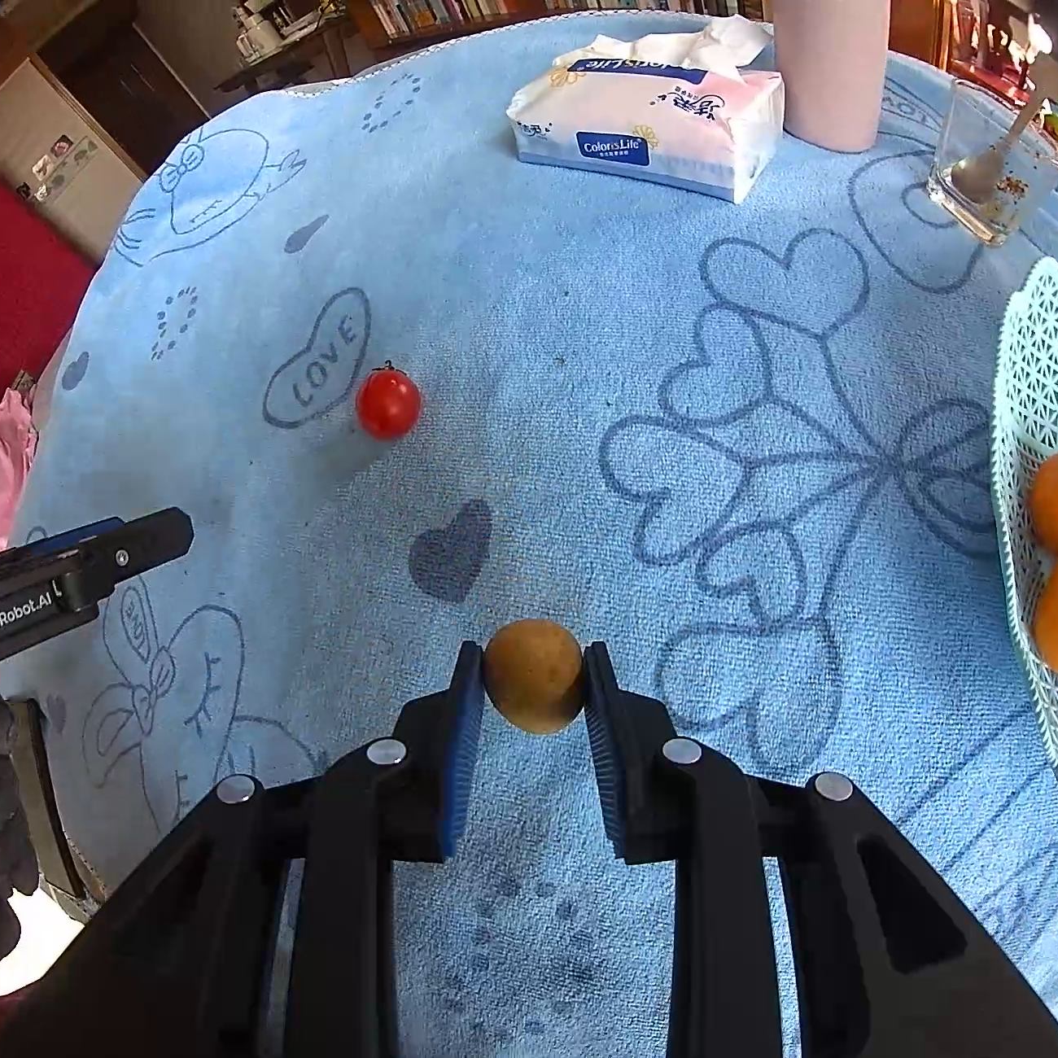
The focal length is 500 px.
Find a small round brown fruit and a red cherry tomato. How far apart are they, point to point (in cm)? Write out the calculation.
Small round brown fruit: at (535, 673), depth ≈ 10.1 cm
Red cherry tomato: at (389, 402), depth ≈ 17.6 cm
Difference in the image plane ≈ 9.4 cm
Depth difference = 17.6 − 10.1 = 7.5 cm
Total distance = √(difference in the image plane² + depth difference²) = √(9.4² + 7.5²) = 12.0 cm
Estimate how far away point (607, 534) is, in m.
0.158
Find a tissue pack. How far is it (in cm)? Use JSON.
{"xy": [649, 122], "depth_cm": 15.9}
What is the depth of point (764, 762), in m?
0.126
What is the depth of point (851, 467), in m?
0.139
